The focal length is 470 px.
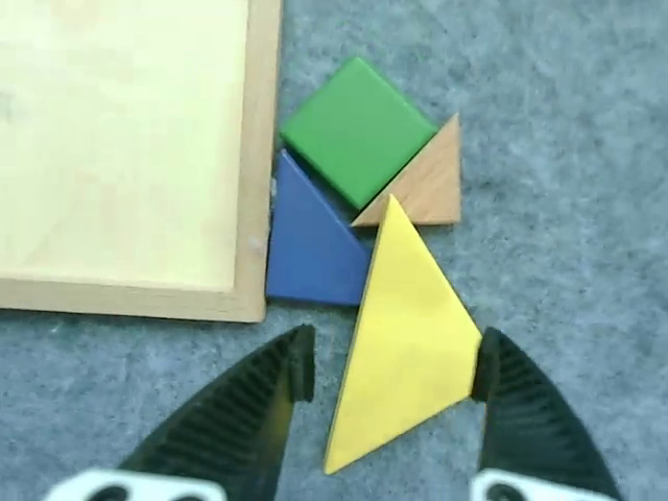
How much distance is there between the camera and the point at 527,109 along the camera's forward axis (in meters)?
0.15

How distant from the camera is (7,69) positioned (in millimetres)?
158

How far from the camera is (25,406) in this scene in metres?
0.17

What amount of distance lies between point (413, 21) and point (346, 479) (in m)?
0.16

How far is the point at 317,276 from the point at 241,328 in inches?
1.32

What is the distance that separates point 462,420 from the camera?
0.16 metres

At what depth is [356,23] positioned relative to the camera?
154 mm

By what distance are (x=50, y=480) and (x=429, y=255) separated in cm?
15.7

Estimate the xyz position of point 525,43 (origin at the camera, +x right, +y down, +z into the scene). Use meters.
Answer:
(0.057, -0.067, 0.152)

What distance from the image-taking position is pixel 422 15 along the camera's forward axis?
153 millimetres

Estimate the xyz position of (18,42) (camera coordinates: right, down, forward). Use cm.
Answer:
(-11.0, -7.0, 15.7)

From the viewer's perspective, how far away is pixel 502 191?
155 millimetres

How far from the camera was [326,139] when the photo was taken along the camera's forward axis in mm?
150

